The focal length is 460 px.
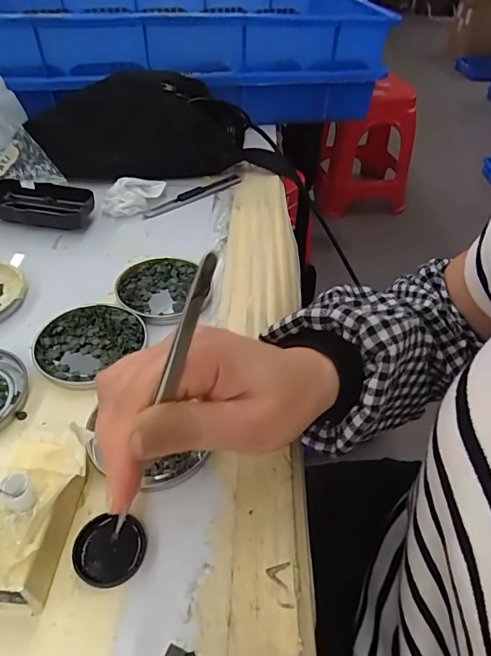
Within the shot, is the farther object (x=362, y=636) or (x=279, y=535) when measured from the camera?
(x=362, y=636)

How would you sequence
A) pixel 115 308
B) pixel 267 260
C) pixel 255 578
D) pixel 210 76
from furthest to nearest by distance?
pixel 210 76 → pixel 267 260 → pixel 115 308 → pixel 255 578

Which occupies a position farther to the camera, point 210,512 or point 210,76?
point 210,76

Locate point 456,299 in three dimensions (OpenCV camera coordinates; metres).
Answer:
(0.161, -0.021, 0.345)

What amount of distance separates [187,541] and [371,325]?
15.4cm

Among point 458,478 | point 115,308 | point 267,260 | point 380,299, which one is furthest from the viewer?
point 267,260

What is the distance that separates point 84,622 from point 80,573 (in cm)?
2.1

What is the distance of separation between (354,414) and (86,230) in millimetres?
320

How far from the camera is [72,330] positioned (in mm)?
349

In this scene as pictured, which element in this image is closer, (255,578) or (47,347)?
(255,578)

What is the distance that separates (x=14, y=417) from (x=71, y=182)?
12.43 inches

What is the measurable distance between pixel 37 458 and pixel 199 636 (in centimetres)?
12.0

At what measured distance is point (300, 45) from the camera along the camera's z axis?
0.598m

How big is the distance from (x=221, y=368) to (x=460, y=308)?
22.5 cm

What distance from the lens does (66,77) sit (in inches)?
22.15

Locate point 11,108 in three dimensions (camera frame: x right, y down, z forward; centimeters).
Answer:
(-28.3, -26.6, 55.4)

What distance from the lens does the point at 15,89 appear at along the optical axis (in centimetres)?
55.9

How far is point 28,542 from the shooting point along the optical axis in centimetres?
21.0

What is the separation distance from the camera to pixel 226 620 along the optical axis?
0.222 m

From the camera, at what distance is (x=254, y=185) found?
0.543 m

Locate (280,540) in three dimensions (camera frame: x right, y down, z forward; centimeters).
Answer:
(1.9, 11.6, 24.9)

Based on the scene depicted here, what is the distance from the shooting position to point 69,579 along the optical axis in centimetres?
23.1

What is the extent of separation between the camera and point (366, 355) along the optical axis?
0.843 ft
